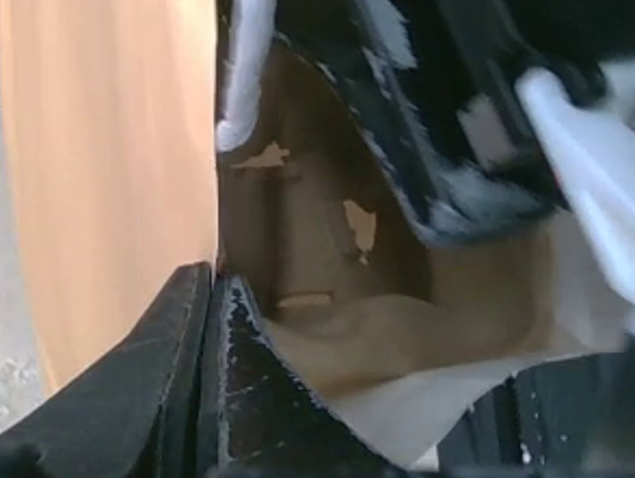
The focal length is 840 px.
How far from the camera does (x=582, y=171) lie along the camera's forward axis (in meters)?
0.106

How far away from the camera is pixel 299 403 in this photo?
9.0cm

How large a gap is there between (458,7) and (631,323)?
0.153ft

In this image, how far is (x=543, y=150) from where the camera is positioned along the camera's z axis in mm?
111

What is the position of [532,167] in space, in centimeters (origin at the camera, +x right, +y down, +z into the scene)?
(3.0, -1.0, 11.9)

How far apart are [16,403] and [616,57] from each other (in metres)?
0.358

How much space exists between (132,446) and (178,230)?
0.258ft

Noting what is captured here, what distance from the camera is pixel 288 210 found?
0.806 ft

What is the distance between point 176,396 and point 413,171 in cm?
5.5

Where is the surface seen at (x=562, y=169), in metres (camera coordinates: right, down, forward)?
(0.031, -0.009, 0.108)

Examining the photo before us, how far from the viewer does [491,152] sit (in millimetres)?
117

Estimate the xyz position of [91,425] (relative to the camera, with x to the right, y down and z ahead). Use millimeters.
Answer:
(-22, 18, 82)

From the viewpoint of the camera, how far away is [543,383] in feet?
1.425

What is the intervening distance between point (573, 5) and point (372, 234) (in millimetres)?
138

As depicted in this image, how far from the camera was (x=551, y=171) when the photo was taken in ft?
0.387

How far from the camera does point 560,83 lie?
0.361 ft

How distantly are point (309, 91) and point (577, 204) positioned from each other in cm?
14.9

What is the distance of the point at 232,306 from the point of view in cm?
12.2
